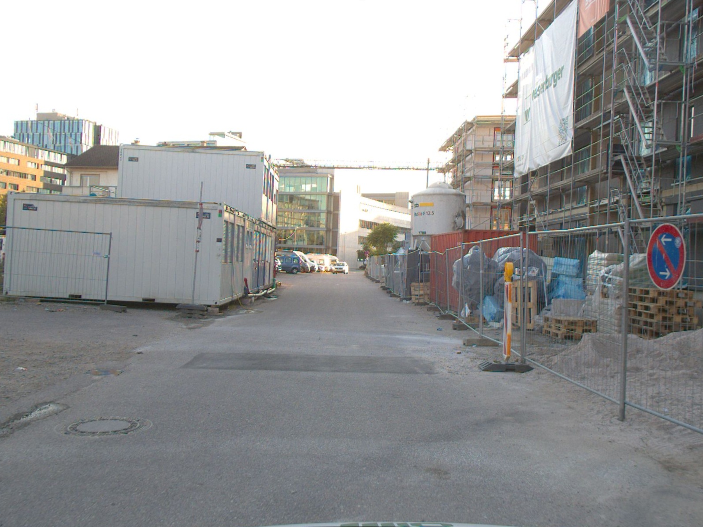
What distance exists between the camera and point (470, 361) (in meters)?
11.5

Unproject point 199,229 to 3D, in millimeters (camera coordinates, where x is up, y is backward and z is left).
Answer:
(868, -19269, 4129)

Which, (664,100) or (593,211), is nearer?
(664,100)

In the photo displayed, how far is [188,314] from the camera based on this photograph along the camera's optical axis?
19.0m

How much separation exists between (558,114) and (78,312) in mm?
20998

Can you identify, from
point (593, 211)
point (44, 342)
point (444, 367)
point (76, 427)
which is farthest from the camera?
point (593, 211)

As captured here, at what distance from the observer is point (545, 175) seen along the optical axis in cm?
3405

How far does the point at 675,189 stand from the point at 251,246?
1472 centimetres

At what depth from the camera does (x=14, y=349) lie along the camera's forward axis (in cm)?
1115

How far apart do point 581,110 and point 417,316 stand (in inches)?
553

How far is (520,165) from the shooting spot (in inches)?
1404

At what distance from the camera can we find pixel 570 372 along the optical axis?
10154 mm

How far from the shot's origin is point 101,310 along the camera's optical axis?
62.5ft

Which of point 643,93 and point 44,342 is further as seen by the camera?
point 643,93

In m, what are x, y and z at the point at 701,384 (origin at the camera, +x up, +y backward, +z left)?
(-1.56, -9.56, -4.73)

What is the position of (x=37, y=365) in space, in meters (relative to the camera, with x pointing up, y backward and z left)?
(-1.32, -9.72, 4.28)

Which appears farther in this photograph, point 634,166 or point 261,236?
point 261,236

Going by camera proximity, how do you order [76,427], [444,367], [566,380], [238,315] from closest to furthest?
[76,427]
[566,380]
[444,367]
[238,315]

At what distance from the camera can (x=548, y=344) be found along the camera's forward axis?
47.1 ft

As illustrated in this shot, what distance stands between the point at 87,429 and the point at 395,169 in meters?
33.0

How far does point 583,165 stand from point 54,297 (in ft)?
70.7

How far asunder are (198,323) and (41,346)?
6237 mm

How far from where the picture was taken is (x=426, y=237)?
32362 mm
